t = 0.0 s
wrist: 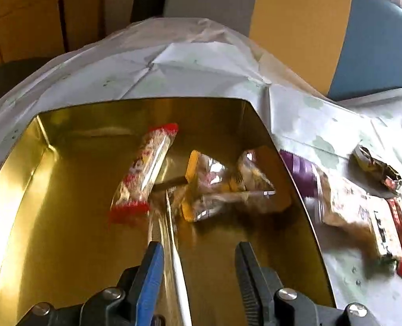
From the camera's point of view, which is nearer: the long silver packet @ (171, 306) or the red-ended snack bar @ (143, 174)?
long silver packet

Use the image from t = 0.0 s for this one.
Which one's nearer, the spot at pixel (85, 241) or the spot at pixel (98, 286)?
spot at pixel (98, 286)

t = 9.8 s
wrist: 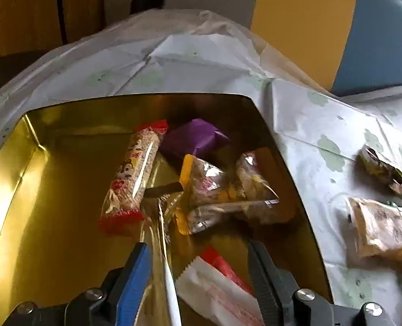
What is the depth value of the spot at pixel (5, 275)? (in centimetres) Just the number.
14.4

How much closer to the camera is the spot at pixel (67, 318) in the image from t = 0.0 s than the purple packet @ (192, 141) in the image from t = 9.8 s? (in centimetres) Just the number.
17.3

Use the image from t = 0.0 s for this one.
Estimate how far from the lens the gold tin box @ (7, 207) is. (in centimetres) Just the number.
18.4

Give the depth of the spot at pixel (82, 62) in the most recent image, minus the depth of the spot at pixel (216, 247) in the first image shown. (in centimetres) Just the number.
20.2

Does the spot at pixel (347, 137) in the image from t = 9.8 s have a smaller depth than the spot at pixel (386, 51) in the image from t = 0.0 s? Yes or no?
yes

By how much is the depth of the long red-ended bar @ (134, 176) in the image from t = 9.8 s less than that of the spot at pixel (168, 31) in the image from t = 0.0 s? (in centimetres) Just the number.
51.1

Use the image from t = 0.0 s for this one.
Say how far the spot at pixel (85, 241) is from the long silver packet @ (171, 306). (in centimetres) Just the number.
10.0

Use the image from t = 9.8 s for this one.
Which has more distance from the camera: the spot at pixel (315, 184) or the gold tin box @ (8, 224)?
spot at pixel (315, 184)

